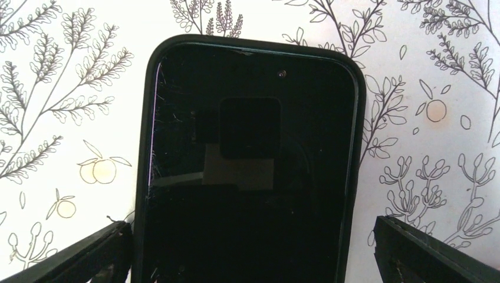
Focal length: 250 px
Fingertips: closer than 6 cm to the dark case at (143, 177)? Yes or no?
Yes.

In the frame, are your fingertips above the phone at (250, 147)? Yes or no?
No.

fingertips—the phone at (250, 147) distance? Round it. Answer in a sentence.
Right now, the phone at (250, 147) is 3 cm from the gripper tips.

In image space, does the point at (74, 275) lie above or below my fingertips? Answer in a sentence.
The point at (74, 275) appears below the fingertips in the camera image.

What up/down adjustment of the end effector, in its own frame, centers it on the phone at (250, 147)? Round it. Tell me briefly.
Go 3 cm up.

